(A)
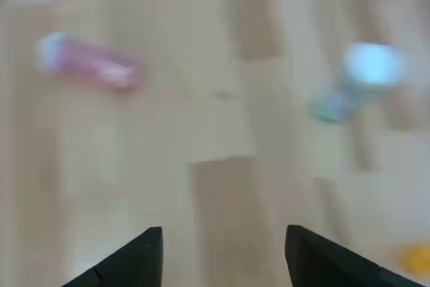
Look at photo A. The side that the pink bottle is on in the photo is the left.
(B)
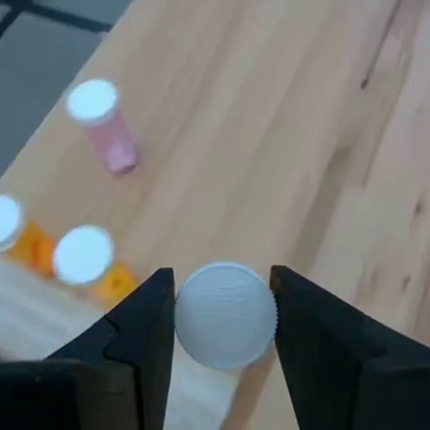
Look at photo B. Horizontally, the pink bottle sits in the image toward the left.
